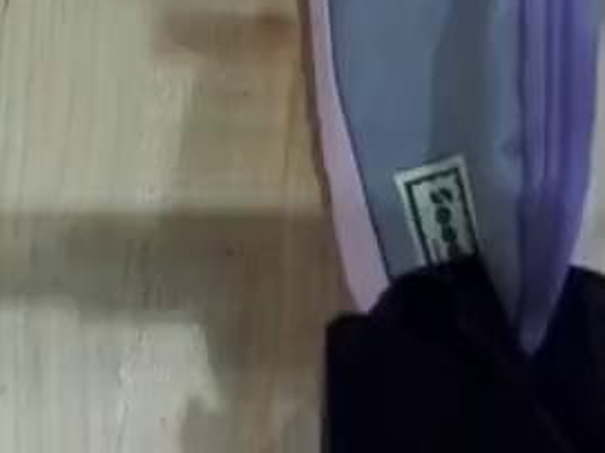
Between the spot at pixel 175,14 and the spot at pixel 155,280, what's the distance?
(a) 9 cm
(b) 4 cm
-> a
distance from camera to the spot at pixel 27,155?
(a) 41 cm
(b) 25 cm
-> b
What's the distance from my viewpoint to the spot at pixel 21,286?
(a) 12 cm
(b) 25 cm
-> b
